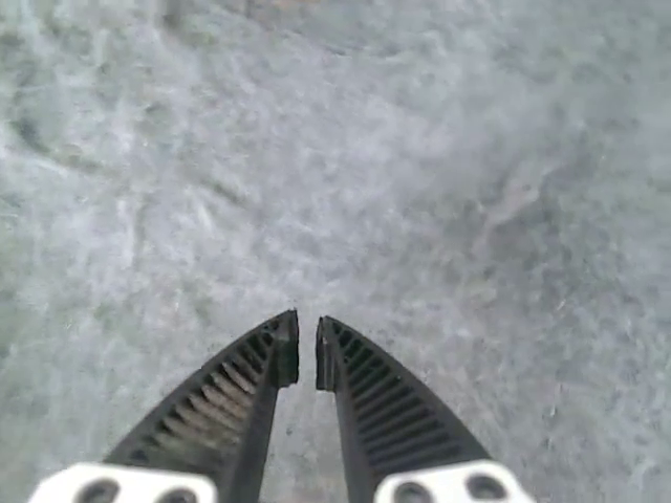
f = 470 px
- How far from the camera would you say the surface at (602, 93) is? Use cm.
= 22.3
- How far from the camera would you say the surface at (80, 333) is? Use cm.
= 21.8
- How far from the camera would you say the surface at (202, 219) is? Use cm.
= 22.1
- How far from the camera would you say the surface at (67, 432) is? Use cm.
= 21.5
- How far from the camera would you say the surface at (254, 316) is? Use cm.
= 22.0
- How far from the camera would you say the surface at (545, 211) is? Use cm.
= 22.2
